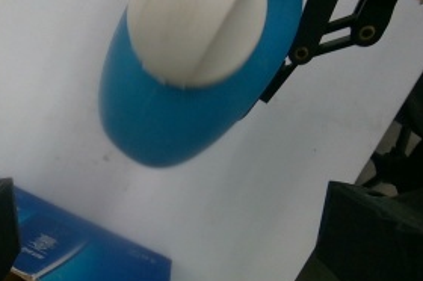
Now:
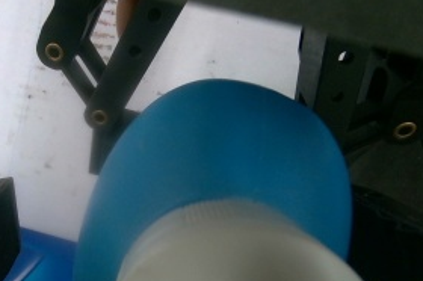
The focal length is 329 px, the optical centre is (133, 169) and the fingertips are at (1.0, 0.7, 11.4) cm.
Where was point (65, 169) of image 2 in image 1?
[122, 165]
